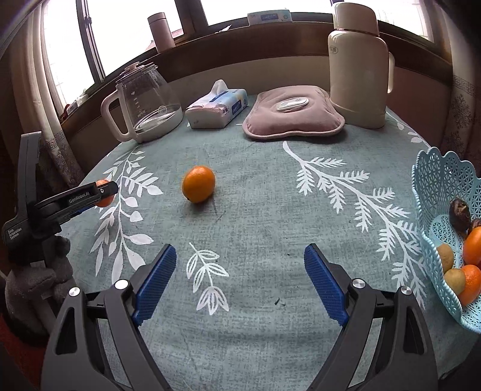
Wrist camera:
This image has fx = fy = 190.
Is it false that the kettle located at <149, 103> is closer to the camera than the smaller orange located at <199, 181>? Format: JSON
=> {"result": "yes"}
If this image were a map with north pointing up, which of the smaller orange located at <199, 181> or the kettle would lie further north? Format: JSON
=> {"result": "the kettle"}
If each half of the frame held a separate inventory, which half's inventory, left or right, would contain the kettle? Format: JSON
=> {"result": "left"}
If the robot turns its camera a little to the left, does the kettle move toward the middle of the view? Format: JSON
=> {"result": "yes"}
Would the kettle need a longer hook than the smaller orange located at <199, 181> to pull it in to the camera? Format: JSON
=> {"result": "yes"}
